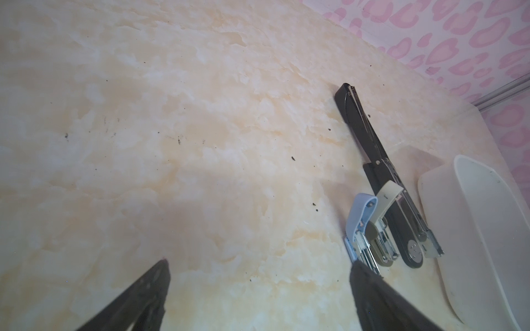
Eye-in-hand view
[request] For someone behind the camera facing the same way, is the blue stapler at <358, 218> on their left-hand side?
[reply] No
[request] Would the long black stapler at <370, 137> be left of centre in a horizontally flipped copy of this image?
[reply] Yes
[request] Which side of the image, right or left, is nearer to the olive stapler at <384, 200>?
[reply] Right
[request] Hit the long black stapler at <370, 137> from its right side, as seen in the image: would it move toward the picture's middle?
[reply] Yes
